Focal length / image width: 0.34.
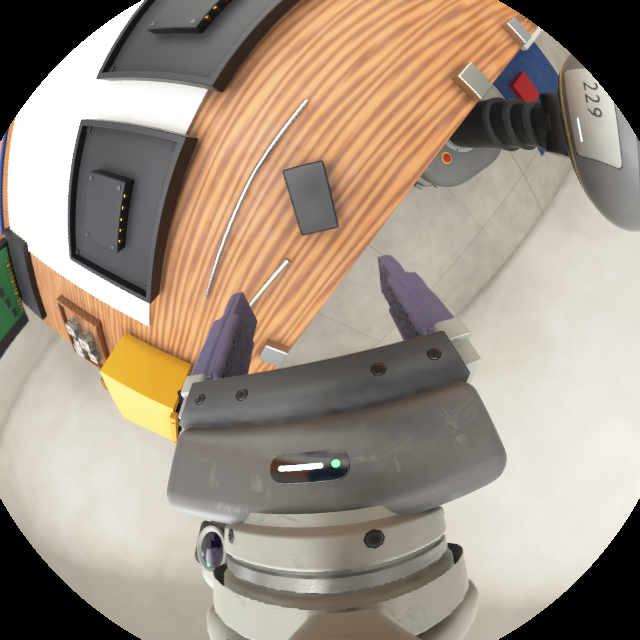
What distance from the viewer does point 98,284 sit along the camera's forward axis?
308mm

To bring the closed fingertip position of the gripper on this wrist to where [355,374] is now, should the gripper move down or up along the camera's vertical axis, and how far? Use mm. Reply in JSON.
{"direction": "down", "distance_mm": 36}

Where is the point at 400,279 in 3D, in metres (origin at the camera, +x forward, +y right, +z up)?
(0.112, 0.043, 0.022)

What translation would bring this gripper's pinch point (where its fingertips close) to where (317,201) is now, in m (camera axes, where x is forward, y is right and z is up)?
(0.089, 0.002, 0.122)

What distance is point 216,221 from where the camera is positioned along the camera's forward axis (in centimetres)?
27.4

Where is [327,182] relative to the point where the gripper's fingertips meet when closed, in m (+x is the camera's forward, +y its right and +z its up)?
(0.074, 0.014, 0.141)

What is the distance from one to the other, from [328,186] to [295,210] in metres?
0.050

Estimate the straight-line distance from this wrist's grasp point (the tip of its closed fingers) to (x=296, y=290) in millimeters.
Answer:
206

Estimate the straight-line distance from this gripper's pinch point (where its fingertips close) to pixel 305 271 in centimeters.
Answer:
18.9

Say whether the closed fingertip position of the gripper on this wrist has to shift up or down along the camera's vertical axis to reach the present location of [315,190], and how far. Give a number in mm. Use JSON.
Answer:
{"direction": "up", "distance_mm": 133}

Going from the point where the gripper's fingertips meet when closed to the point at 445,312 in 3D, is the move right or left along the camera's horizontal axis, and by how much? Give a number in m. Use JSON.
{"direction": "right", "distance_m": 0.058}

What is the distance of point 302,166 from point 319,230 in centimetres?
8.5

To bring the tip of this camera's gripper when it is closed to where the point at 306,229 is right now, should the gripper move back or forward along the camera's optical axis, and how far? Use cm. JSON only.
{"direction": "forward", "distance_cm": 11.1}

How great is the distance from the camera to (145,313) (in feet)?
1.196

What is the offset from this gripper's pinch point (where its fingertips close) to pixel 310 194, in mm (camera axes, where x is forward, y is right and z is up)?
(83, -7, 129)

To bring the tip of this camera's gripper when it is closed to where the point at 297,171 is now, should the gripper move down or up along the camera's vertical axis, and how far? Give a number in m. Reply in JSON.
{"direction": "up", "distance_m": 0.152}

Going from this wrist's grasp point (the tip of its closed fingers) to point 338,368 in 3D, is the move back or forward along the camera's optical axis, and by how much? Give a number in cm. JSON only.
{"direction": "back", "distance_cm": 8.7}

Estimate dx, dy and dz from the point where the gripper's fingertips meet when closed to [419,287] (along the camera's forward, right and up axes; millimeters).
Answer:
(-50, 54, -5)

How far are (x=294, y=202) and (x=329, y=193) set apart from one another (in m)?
0.044

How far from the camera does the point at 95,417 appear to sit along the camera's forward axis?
3.191 feet
